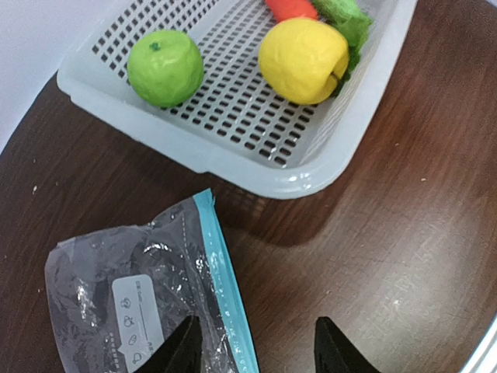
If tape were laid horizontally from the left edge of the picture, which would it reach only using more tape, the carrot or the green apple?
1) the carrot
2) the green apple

1) the carrot

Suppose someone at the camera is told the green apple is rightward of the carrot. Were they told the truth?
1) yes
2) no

2) no

